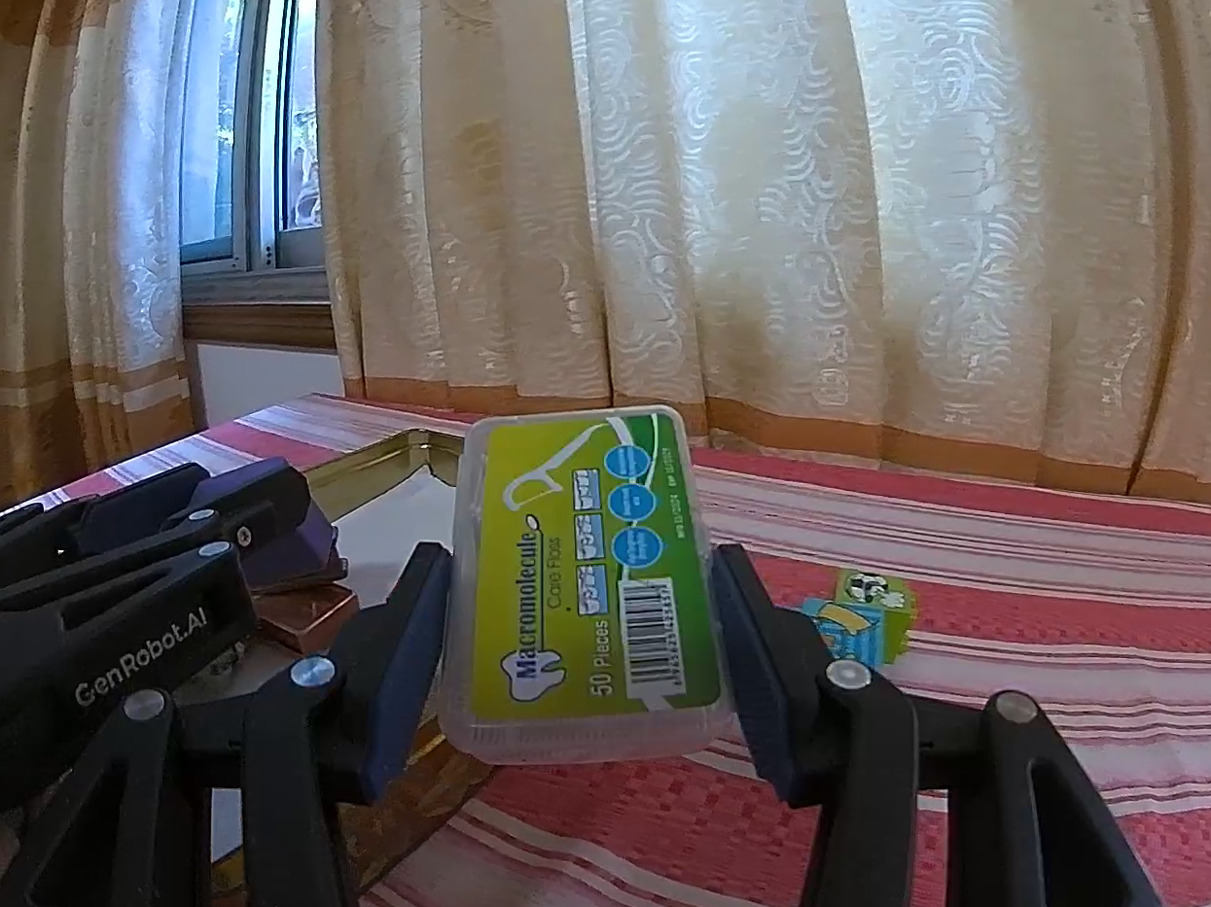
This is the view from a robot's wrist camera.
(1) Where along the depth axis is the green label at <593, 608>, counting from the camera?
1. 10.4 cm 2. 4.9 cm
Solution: 1. 10.4 cm
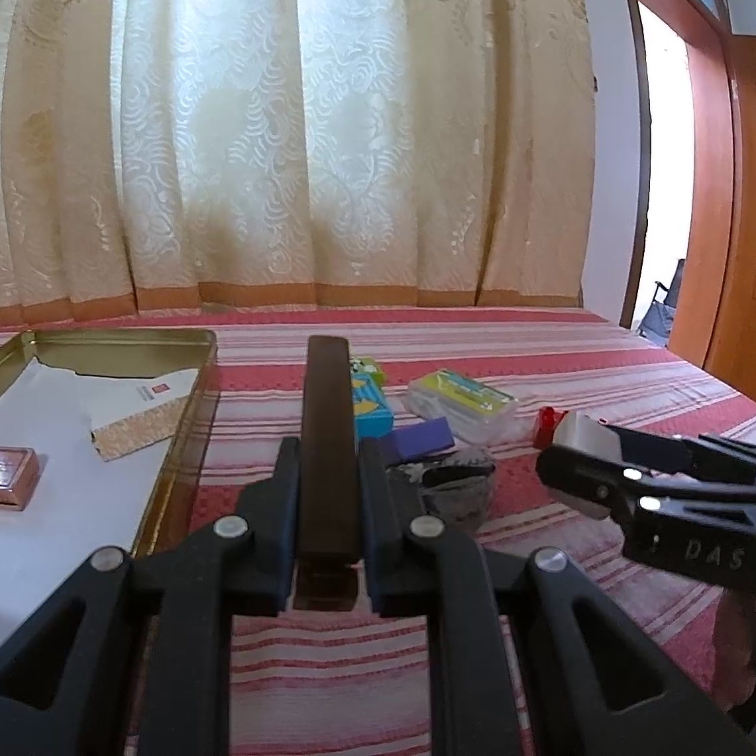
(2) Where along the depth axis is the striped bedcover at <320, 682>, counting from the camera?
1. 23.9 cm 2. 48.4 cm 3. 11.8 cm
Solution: 3. 11.8 cm
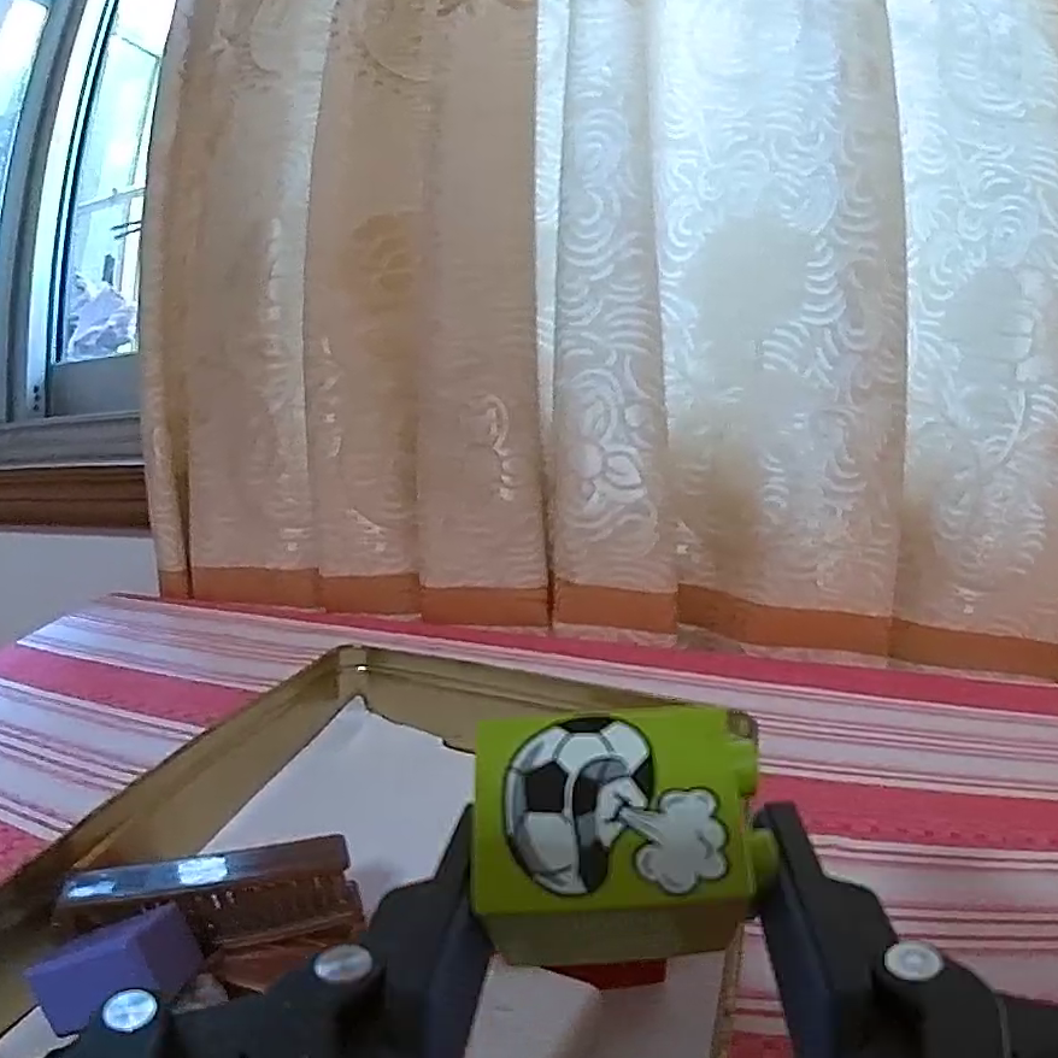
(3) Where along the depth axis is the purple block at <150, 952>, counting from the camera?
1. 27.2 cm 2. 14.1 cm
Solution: 2. 14.1 cm
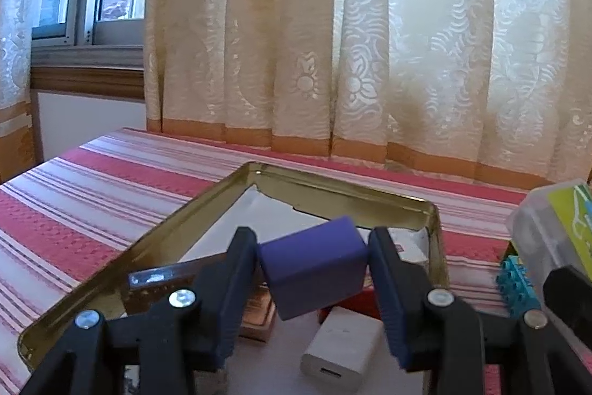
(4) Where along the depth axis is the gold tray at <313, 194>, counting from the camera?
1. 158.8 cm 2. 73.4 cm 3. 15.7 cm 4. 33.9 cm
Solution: 4. 33.9 cm
